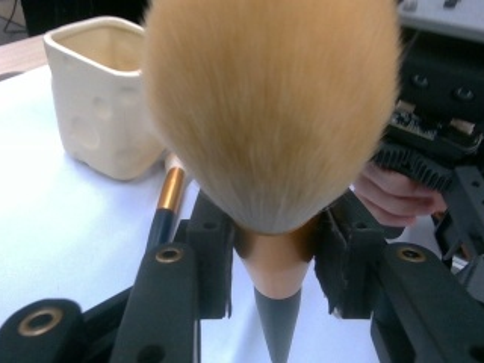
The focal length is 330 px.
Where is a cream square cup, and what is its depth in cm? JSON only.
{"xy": [93, 47], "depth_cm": 27.5}
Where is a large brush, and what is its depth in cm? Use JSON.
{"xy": [269, 71], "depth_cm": 4.9}
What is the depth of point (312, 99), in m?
0.05
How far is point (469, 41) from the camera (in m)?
0.14
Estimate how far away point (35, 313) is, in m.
0.06
